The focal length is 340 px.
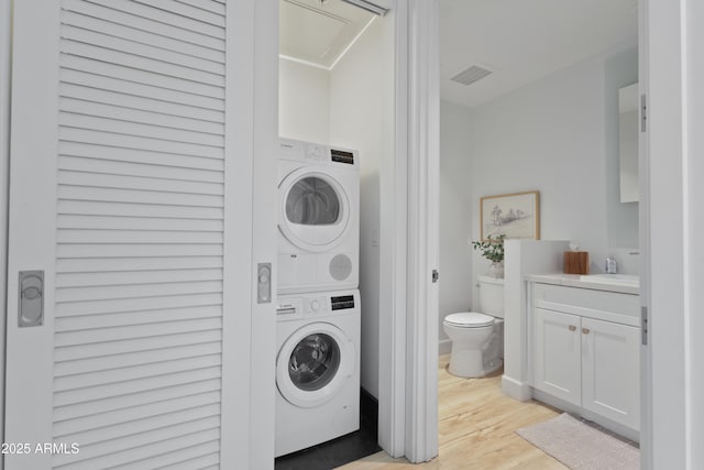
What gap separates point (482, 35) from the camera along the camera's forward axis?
8.05ft

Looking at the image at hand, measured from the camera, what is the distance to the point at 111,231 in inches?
44.0

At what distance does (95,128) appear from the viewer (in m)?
1.10

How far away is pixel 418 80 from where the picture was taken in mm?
1797

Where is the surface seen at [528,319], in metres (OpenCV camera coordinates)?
(1.25, 0.60, 2.43)

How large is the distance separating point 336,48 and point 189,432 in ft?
8.37

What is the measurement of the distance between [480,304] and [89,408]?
10.3ft

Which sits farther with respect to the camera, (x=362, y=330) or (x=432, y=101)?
(x=362, y=330)

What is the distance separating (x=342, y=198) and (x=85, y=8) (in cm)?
131

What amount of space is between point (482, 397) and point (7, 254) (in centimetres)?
266

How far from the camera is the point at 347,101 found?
2.54 m

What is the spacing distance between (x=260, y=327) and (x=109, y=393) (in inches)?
20.1

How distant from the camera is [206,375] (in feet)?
4.07

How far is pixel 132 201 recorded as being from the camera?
1.15 metres

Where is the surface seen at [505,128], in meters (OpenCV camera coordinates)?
(1.49, -1.04, 3.35)

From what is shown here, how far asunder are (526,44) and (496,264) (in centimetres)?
177

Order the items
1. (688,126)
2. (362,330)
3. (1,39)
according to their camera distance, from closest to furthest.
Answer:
(688,126) < (1,39) < (362,330)

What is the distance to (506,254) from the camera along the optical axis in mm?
2549

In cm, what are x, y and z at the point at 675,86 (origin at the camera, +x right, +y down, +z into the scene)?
(43, -20, 46)

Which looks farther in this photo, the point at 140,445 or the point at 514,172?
the point at 514,172

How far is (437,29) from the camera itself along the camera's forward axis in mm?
1844

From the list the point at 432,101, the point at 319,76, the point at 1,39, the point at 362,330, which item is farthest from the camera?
the point at 319,76
